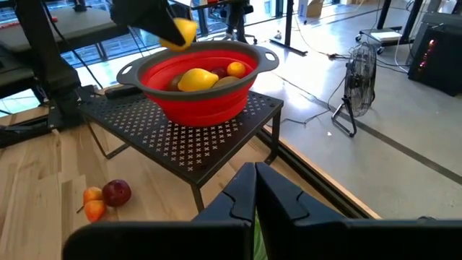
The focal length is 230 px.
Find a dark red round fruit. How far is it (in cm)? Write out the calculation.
Location: (116, 190)
Opposite edges: (112, 180), (120, 205)
Apparent size = √((120 − 112)² + (205 − 180)²) = 26 px
Actual size ≈ 4.5 cm
Depth = focal length × actual size / apparent size = 230 × 4.5 / 26 = 39.8 cm
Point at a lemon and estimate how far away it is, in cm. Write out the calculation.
Location: (198, 79)
Opposite edges: (180, 80), (218, 80)
Apparent size = 218 − 180 = 38 px
Actual size ≈ 5.8 cm
Depth = focal length × actual size / apparent size = 230 × 5.8 / 38 = 35.1 cm
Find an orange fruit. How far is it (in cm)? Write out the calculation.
Location: (236, 68)
Opposite edges: (227, 67), (244, 71)
Apparent size = √((244 − 227)² + (71 − 67)²) = 17 px
Actual size ≈ 3.0 cm
Depth = focal length × actual size / apparent size = 230 × 3.0 / 17 = 40.6 cm
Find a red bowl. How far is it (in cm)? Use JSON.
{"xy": [204, 107], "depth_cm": 30.8}
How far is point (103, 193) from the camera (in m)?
0.40
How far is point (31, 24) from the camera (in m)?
0.47
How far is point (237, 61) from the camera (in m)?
0.41
